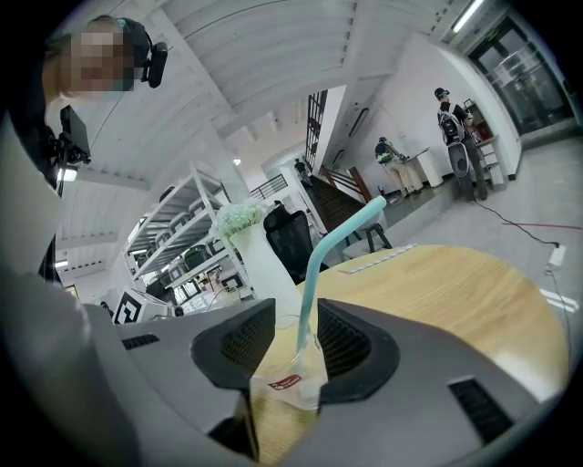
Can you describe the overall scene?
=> This is a wide fisheye view of a bright indoor space with a white ceiling, seen from a gripper over a round table. A white vase with pale flowers and a dark chair are nearby, with shelves and a staircase further back. Several people are around the room, including some wearing gear on their backs or heads.
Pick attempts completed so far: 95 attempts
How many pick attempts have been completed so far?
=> So far, 95 pick attempts have been completed.
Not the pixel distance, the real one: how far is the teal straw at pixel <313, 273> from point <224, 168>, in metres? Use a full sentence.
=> The Euclidean distance from the teal straw at pixel <313, 273> to point <224, 168> measures 1.98 m.
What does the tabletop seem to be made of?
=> The tabletop seems to be made of light-colored wood.
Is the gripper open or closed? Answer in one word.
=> Closed
